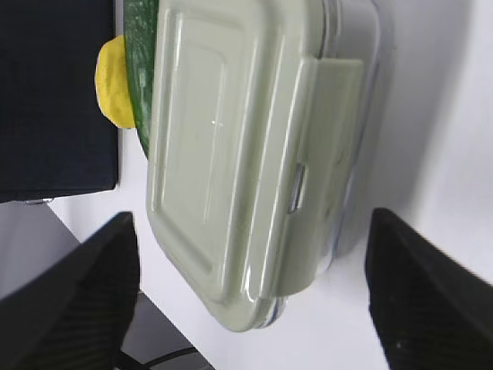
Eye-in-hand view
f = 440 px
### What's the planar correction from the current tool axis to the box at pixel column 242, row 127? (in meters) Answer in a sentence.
Centering the claw on the box at pixel column 242, row 127 means moving it 0.002 m to the left and 0.019 m up.

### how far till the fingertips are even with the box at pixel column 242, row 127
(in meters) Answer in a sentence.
Ignoring sideways offset, the box at pixel column 242, row 127 is ahead of the fingertips along the gripper's pointing direction by 0.037 m.

